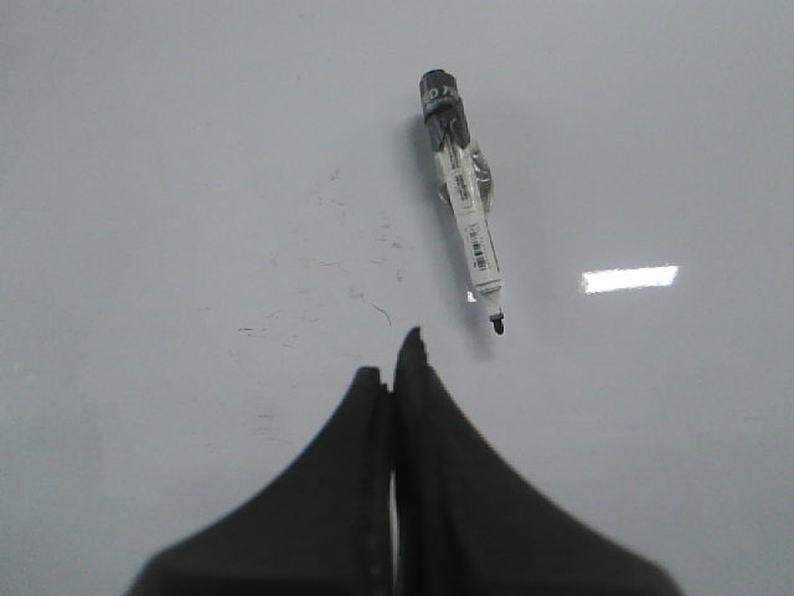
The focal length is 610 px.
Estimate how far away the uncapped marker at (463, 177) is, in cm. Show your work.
Physical size ≈ 13.7 cm
Edge pixels: (440, 70), (498, 334)
Size in the image = sqrt((498 - 440)^2 + (334 - 70)^2) = 270 px
Depth = focal length * physical size / size in the image = 610 * 13.7 / 270 = 31.0 cm
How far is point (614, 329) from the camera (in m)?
0.320
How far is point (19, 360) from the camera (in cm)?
33.7
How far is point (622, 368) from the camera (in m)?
0.317
